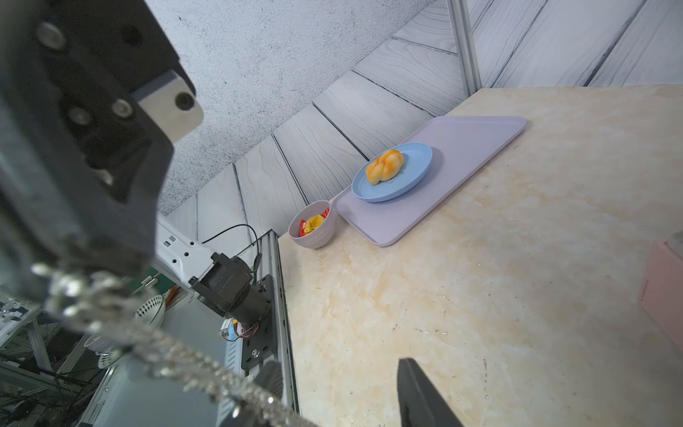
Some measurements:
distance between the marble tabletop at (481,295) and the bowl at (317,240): 312 millimeters.
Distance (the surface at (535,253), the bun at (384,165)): 338 millimeters.
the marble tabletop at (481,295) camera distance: 292 millimeters.
